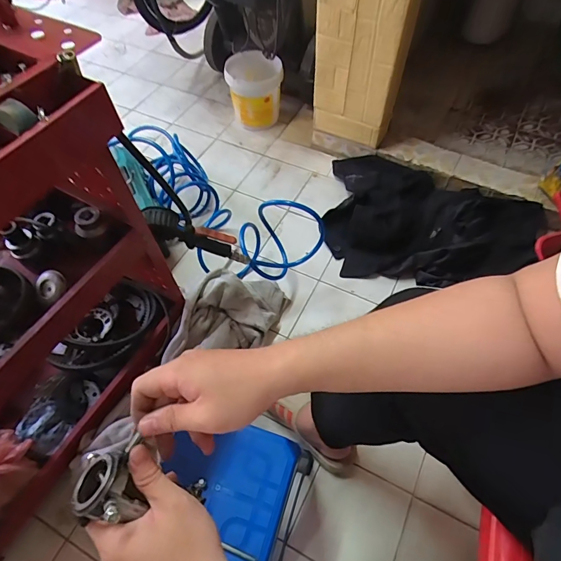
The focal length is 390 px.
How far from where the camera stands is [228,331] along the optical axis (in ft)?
3.06

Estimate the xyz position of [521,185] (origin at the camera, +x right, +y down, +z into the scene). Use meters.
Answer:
(0.780, -0.309, 1.254)

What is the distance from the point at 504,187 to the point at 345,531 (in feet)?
3.65

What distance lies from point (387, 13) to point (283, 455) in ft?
3.54

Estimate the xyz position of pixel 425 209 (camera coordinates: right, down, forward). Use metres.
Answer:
(0.438, -0.215, 1.169)

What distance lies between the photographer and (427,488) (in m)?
0.83

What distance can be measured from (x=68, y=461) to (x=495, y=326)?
0.84 metres

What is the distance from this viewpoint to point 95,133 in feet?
1.73

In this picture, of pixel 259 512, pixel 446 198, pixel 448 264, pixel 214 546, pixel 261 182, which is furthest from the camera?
pixel 261 182

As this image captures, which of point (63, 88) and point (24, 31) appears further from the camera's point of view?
point (24, 31)

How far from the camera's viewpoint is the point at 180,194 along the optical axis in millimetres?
1180

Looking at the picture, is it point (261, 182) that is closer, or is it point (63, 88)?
point (63, 88)

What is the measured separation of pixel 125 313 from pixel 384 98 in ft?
3.21

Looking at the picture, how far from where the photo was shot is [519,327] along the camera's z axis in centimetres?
32.5

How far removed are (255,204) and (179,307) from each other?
0.48 meters

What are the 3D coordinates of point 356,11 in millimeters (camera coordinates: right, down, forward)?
(200, -710, 1024)

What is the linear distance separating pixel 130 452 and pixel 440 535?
2.403 ft

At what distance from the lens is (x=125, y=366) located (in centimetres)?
89.3

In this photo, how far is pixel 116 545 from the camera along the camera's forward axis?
1.004 feet

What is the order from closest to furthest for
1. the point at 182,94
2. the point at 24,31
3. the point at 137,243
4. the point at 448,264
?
the point at 24,31 → the point at 137,243 → the point at 448,264 → the point at 182,94

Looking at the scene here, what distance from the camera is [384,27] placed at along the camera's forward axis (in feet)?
3.40

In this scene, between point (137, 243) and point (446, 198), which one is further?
point (446, 198)

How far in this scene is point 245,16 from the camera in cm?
134.0
